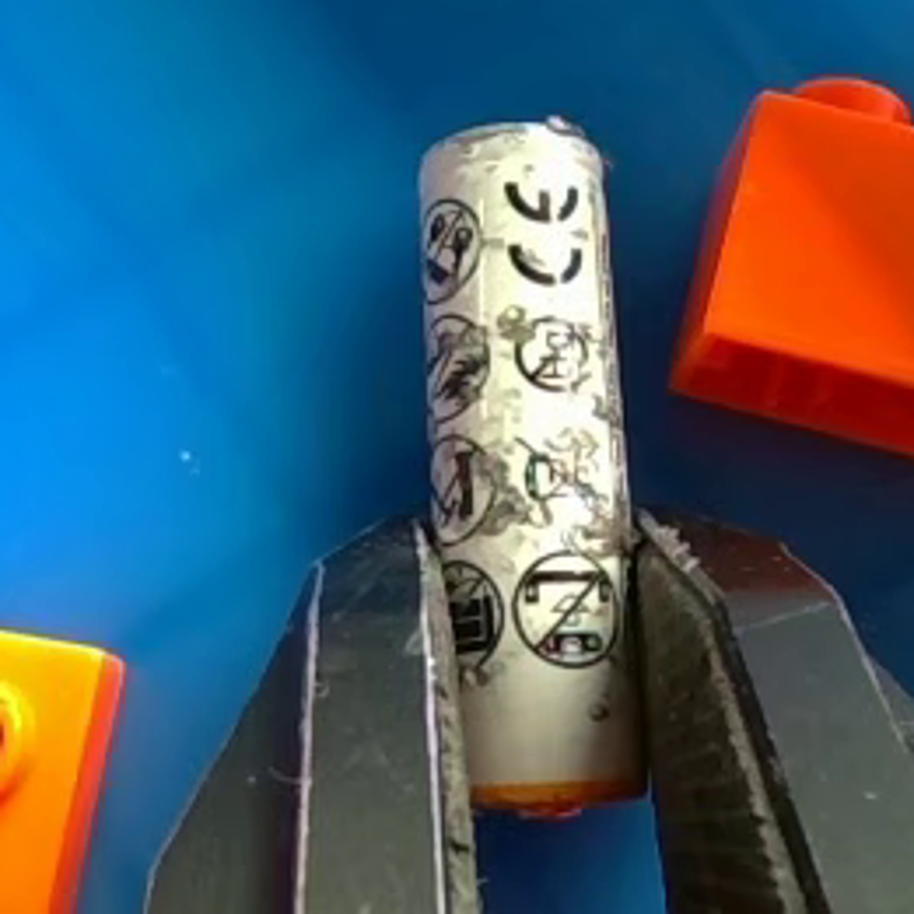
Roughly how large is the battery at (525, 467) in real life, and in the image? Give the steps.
Actual span ≈ 4.7 cm
Edges: (500, 127), (551, 812)
Apparent span = sqrt((551 - 500)^2 + (812 - 127)^2) = 687 px
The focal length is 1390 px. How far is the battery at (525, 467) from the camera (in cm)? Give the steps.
Distance from the camera = focal length * actual span / apparent span = 1390 * 4.7 / 687 = 9.5 cm
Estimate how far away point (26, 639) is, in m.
0.098
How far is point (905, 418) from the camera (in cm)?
10.1
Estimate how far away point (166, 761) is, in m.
0.103
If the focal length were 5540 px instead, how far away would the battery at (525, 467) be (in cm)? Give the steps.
Distance from the camera = focal length * actual span / apparent span = 5540 * 4.7 / 687 = 37.9 cm
